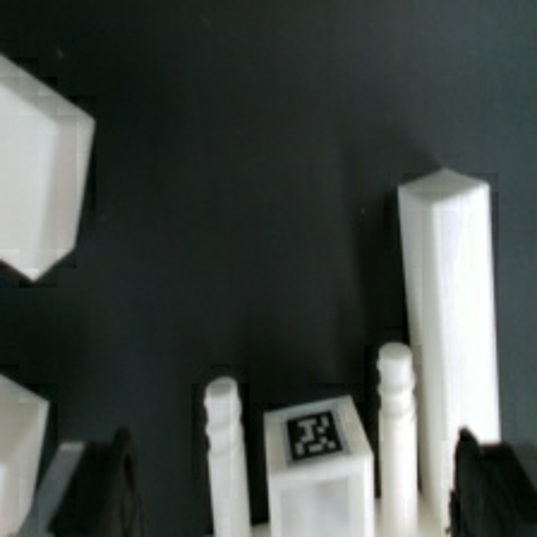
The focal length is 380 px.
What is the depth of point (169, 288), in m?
0.158
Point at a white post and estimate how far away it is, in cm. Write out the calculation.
Location: (221, 403)
Edge pixels: (208, 459), (242, 457)
Span in pixels = √((242 − 208)² + (459 − 457)²) = 34 px
Actual span ≈ 1.3 cm
Depth = focal length × actual span ÷ span in pixels = 380 × 1.3 ÷ 34 = 14.5 cm
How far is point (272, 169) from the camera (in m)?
0.155
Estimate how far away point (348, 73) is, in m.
0.152
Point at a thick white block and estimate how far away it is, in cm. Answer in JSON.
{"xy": [46, 140], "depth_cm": 11.8}
